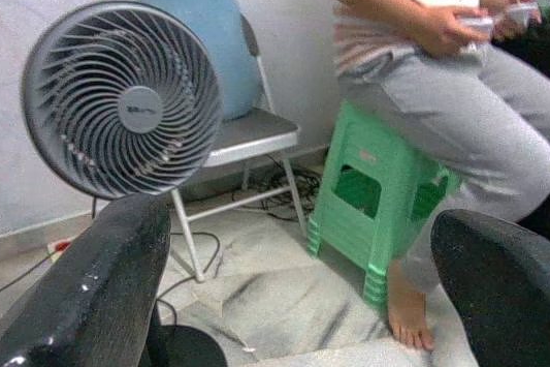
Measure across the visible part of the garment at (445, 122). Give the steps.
Physical size ≈ 41.8 cm
Edge pixels: (392, 53), (521, 219)
Size in the image = √((521 - 392)² + (219 - 53)²) = 210 px
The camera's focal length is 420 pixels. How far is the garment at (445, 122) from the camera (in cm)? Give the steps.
Distance from the camera = focal length · physical size / size in the image = 420 · 41.8 / 210 = 83.6 cm
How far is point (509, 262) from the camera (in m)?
0.074
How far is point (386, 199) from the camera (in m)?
1.048
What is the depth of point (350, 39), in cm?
96.2
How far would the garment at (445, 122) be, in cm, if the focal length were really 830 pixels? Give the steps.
Distance from the camera = focal length · physical size / size in the image = 830 · 41.8 / 210 = 165.2 cm
